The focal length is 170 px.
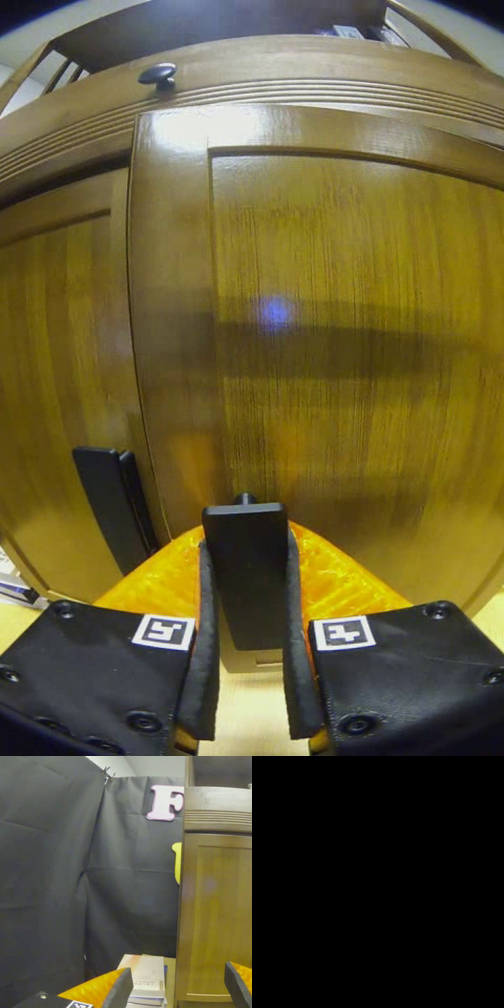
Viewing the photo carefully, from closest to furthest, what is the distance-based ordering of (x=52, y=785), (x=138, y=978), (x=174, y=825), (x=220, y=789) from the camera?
1. (x=220, y=789)
2. (x=138, y=978)
3. (x=52, y=785)
4. (x=174, y=825)

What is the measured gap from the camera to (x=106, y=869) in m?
1.058

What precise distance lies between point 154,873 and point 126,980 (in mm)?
896

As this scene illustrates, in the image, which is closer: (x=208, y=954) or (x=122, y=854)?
(x=208, y=954)

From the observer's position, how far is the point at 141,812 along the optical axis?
106.9 centimetres

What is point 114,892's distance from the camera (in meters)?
1.037

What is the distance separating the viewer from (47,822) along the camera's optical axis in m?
0.782

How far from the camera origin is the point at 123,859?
1047 millimetres

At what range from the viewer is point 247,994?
0.217 feet

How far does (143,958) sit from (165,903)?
0.403 metres

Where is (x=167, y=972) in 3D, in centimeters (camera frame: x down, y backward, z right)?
(50.8, -72.1, 17.5)

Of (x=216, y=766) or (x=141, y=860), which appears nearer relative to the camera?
(x=216, y=766)

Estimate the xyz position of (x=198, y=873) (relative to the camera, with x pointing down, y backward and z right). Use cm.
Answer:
(-2.3, -37.0, 16.7)

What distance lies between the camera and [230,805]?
0.336 m

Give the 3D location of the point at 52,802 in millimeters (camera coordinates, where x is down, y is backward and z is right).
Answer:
(-480, -792, -438)

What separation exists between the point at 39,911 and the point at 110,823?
0.739m

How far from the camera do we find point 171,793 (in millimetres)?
1042

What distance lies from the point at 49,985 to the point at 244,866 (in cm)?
101.8

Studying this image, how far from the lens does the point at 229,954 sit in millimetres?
336

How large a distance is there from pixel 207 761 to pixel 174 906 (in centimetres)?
94.1

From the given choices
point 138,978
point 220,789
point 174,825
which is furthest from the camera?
point 174,825

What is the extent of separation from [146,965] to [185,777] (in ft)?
2.572

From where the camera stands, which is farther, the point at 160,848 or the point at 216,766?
the point at 160,848
